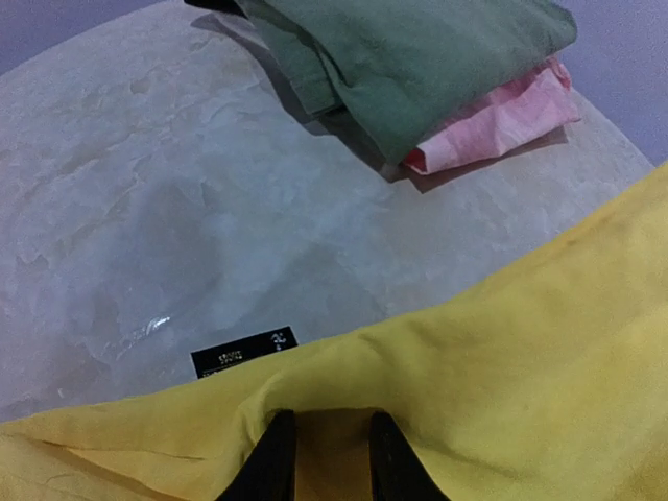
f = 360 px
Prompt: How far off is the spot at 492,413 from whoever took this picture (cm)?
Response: around 11.0 centimeters

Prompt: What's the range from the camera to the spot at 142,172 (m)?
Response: around 0.170 meters

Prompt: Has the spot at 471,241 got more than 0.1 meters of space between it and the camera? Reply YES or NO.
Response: YES

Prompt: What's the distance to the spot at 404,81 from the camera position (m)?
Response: around 0.165 meters

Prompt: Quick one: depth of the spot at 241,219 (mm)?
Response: around 165 millimeters

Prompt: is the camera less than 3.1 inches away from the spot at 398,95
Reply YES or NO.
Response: NO

